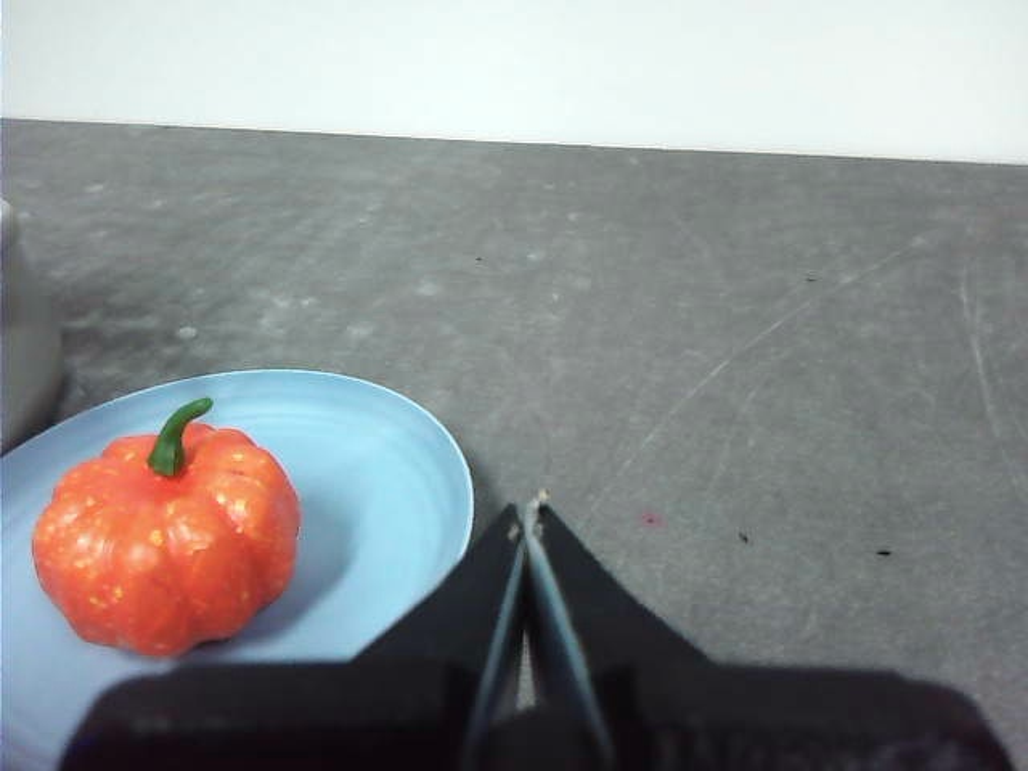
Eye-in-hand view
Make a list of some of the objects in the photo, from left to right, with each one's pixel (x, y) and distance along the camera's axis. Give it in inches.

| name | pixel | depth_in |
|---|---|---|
| gray pot | [31, 373] | 12.2 |
| orange toy pumpkin | [169, 543] | 8.6 |
| blue plate | [384, 489] | 12.2 |

